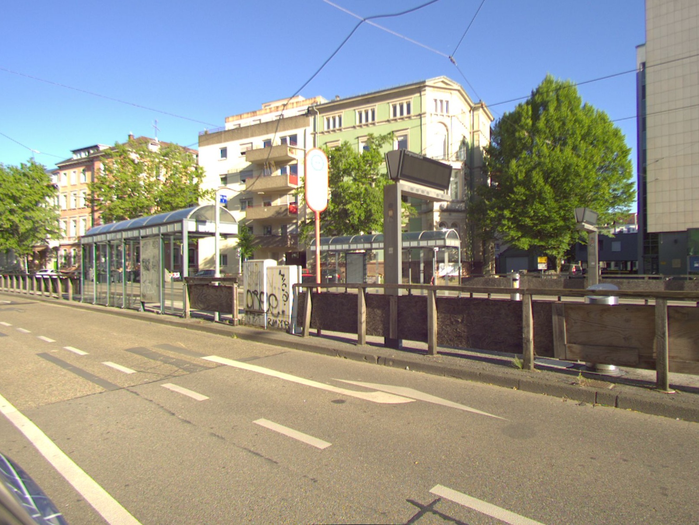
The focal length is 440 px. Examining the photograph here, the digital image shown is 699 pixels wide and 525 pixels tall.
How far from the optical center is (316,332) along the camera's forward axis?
9.02 metres

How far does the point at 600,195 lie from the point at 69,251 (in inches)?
2511

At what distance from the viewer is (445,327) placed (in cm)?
627

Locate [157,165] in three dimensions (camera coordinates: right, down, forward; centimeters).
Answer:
(-1851, -909, 4272)

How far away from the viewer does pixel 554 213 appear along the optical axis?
2876 cm

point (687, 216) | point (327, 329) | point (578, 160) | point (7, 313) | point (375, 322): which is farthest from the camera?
point (687, 216)

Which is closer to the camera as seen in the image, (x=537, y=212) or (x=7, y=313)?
(x=7, y=313)

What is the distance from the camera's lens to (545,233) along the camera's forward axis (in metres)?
30.9

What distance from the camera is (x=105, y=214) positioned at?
1825 inches

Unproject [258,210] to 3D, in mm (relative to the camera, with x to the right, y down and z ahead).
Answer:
(-8674, -4843, 42135)

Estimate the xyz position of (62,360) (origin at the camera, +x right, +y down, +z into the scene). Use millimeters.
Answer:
(-4658, 1550, 7243)

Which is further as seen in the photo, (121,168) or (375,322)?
(121,168)

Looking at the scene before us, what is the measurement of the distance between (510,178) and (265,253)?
24.3m

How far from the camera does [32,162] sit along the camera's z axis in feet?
190

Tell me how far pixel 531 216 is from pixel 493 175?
534 centimetres

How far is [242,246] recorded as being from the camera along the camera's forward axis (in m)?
39.8

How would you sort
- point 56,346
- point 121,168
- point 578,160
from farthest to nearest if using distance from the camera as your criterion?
1. point 121,168
2. point 578,160
3. point 56,346

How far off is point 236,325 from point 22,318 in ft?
28.0

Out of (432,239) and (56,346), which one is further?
(432,239)

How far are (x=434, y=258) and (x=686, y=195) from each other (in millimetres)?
24154

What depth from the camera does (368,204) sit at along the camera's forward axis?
30.1 m

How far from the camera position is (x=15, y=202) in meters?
54.4

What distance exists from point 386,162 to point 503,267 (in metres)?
46.4
